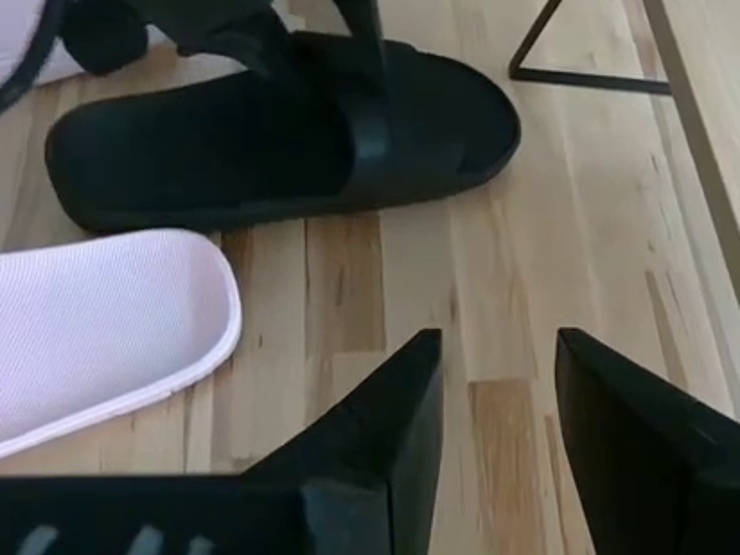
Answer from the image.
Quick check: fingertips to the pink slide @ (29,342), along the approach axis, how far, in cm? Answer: I'd say 12 cm.
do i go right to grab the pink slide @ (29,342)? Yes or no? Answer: No.
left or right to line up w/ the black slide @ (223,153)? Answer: Left, that's it.
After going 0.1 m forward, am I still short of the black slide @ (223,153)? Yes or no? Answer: Yes.
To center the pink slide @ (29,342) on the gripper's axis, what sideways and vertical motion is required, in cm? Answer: Move 19 cm left and 7 cm down.
